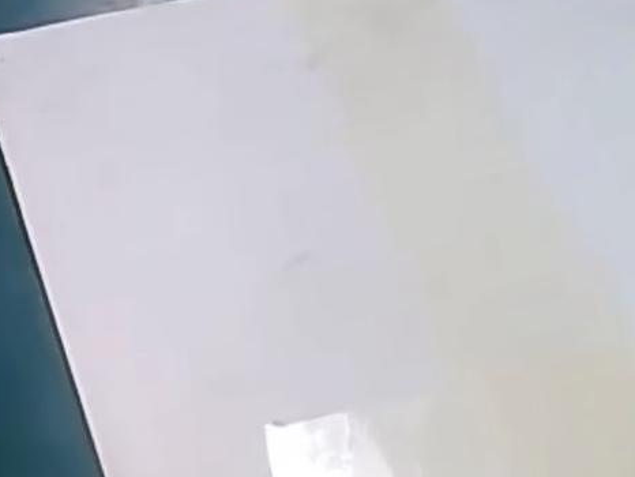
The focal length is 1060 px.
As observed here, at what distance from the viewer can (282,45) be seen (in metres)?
0.301

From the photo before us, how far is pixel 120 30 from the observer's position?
0.970 feet

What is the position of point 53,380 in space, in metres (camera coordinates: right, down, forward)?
(-0.058, 0.031, 0.236)

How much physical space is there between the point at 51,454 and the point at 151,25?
5.02 inches

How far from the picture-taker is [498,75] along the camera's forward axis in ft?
1.066

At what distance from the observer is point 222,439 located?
324 millimetres

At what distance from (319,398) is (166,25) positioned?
12.1 centimetres

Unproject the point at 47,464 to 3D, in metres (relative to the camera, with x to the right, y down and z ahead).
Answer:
(-0.057, 0.048, 0.227)

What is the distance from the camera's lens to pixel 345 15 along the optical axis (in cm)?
30.8

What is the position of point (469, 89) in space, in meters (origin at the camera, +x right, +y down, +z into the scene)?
(0.046, -0.046, 0.323)

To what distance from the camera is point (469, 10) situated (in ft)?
1.049

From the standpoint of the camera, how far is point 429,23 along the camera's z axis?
316 millimetres

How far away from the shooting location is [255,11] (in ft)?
0.999

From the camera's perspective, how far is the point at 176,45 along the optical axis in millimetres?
295
